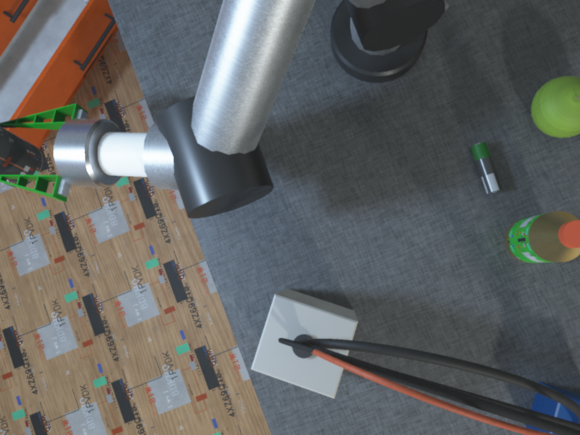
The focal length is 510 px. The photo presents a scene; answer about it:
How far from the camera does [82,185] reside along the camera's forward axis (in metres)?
0.626

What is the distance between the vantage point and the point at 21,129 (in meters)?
1.302

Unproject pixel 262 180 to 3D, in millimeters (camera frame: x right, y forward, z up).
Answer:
(-30, 557, 41)

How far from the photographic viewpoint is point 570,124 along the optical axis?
66.0cm

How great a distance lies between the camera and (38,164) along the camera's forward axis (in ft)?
2.348

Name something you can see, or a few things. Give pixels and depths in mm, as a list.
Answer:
- bottle (544, 238): 596 mm
- battery (486, 167): 706 mm

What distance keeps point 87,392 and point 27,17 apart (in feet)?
3.671

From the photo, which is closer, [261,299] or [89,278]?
[261,299]

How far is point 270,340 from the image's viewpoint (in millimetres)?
586

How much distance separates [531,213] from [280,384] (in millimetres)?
426

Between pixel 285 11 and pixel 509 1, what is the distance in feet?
1.505

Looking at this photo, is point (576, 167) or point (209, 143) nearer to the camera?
point (209, 143)

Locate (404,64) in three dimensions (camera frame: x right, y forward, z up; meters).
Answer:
(0.159, 0.716, 0.214)

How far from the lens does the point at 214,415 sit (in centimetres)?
156.9

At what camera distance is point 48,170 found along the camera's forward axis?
1.695 m

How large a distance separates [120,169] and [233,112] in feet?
0.585

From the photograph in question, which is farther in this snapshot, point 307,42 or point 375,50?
point 307,42

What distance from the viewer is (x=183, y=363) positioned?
1593 mm
